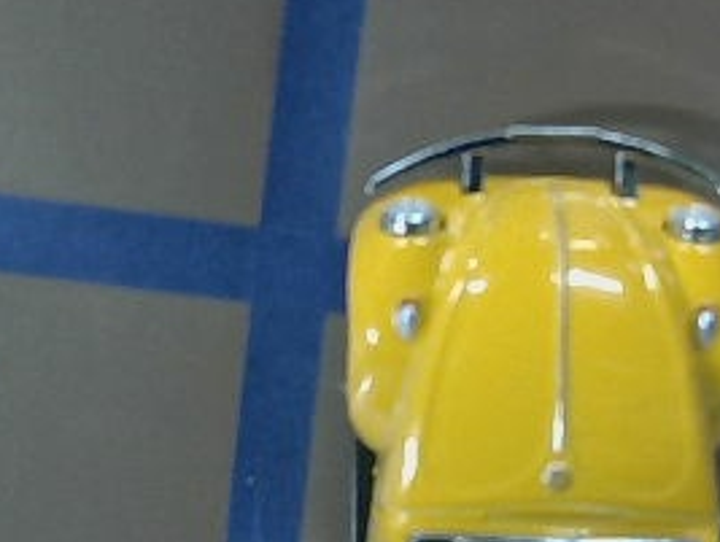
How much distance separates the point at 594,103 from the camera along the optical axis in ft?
0.52

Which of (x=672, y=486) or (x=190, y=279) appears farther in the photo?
(x=190, y=279)

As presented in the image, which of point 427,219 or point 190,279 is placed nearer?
point 427,219

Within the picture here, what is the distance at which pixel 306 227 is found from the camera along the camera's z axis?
163 mm

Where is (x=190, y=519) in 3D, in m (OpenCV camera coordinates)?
(-0.023, 0.034, 0.170)

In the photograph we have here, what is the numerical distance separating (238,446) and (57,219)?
38 millimetres

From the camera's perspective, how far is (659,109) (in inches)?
6.27

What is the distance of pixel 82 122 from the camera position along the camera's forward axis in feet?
0.53

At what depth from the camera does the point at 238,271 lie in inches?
6.47

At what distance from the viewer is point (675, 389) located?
0.443ft

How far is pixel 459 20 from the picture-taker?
15.8 centimetres

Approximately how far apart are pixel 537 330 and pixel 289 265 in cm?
4.1

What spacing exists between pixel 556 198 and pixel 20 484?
0.08 m

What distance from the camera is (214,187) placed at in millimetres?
163

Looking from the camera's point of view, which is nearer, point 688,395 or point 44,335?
point 688,395

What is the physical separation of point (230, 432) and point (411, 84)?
52 mm

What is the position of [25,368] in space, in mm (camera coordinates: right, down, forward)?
(-44, 13, 167)

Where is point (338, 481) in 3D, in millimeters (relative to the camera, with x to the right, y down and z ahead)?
(-3, 28, 169)

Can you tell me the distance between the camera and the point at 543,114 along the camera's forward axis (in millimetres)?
160

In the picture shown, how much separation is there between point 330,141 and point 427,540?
0.179 ft
